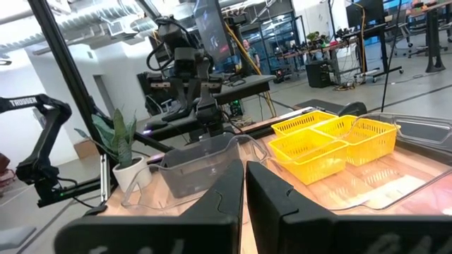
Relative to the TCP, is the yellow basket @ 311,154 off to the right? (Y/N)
Y
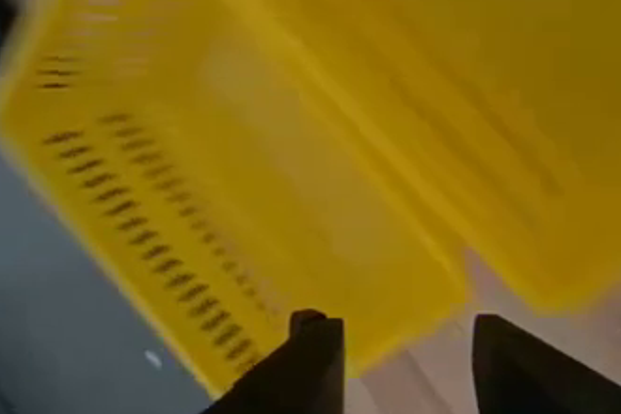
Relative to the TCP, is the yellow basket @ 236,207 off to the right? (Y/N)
N
